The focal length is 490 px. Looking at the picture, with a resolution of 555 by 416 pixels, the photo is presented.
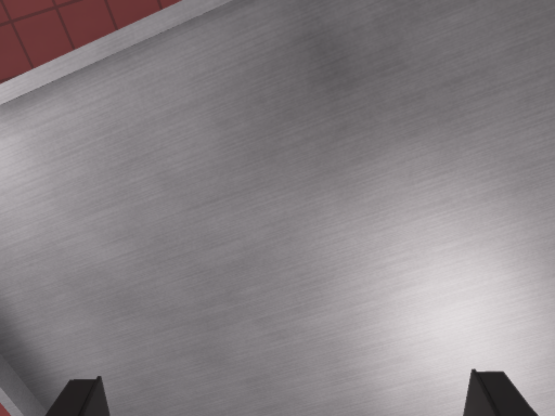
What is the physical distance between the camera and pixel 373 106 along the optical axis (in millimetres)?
143

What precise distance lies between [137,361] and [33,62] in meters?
0.11

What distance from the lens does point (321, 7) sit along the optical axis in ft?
0.44

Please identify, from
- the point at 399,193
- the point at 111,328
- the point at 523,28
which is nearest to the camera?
the point at 523,28

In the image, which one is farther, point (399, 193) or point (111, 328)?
point (111, 328)

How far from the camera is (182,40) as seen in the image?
138mm

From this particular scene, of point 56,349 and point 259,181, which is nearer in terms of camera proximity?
point 259,181

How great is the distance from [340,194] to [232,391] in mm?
93

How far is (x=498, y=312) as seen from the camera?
17.2cm

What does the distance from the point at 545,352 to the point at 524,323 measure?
16mm

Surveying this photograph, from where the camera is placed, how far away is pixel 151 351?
0.19m

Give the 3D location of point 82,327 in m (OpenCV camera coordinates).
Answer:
(-0.073, 0.045, 0.183)

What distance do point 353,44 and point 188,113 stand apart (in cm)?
5.2

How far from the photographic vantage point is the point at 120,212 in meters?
0.16

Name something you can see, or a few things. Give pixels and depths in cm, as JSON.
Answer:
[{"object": "tray", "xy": [284, 210], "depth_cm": 15.9}]

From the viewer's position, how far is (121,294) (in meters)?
0.18

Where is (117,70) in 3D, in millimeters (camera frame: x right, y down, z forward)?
(-46, -40, 143)

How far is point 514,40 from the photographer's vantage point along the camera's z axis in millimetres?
134
